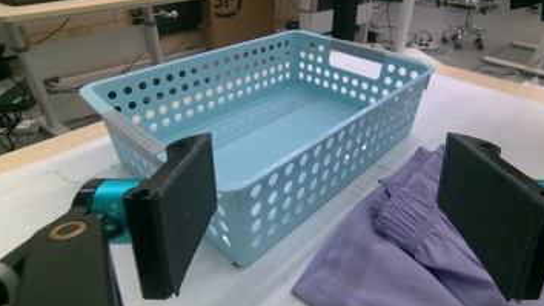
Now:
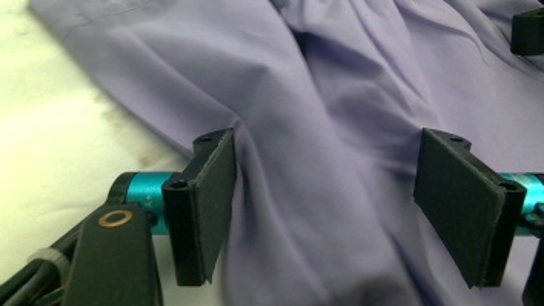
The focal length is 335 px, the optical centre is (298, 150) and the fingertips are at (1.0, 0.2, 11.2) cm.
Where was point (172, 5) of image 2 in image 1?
[363, 276]
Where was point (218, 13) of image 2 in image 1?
[390, 276]
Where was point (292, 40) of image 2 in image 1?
[433, 276]
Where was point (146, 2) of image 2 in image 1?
[346, 276]
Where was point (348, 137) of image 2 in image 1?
out of view
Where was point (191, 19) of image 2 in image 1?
[378, 284]
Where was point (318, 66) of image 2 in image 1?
[455, 287]
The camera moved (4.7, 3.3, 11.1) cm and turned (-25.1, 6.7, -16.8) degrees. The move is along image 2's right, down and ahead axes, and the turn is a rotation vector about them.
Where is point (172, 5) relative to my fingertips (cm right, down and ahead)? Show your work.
In image 1: (363, 276)
Lens distortion: small
Without the rotation = (363, 276) rotated by (25.1, -6.7, 16.8) degrees = (305, 132)
Shift in x = 305 − 172 = 133 px
Pixels from centre = 305 − 298 = 7 px
Depth = (focal length × move right − pixels from centre × move ahead) ÷ shift = (335 × 4.7 − 7 × 11.1) ÷ 133 = (1574.5 − 77.7) ÷ 133 = 1496.8 ÷ 133 = 11.3 cm
Right of the camera = (x − centre x) × depth ÷ focal length = (172 − 298) × 11.3 ÷ 335 = -4.3 cm
Down from the camera = (y − centre y) × depth ÷ focal length = (5 − 150) × 11.3 ÷ 335 = -4.9 cm
From the fingertips = (right, down, depth) − fingertips = (-4.3, -4.9, 11.3) − (1.0, 0.2, 11.2) = (-5.3, -5.1, 0.1) cm
If I closed now, would that point be between the fingertips? no
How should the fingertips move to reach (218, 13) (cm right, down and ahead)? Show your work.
In image 1: (390, 276)
Lens distortion: small
Without the rotation = (390, 276) rotated by (25.1, -6.7, 16.8) degrees = (328, 138)
Shift in y = 138 − 13 = 125 px
Pixels from centre = 138 − 150 = -12 px
Depth = (focal length × move down − pixels from centre × move ahead) ÷ shift = (335 × 3.3 − (-12) × 11.1) ÷ 125 = (1105.5 − (-133.2)) ÷ 125 = 1238.7 ÷ 125 = 9.9 cm
Right of the camera = (x − centre x) × depth ÷ focal length = (218 − 298) × 9.9 ÷ 335 = -2.4 cm
Down from the camera = (y − centre y) × depth ÷ focal length = (13 − 150) × 9.9 ÷ 335 = -4.0 cm
From the fingertips = (right, down, depth) − fingertips = (-2.4, -4.0, 9.9) − (1.0, 0.2, 11.2) = (-3.4, -4.2, -1.3) cm
If I closed now, would that point be between the fingertips? no
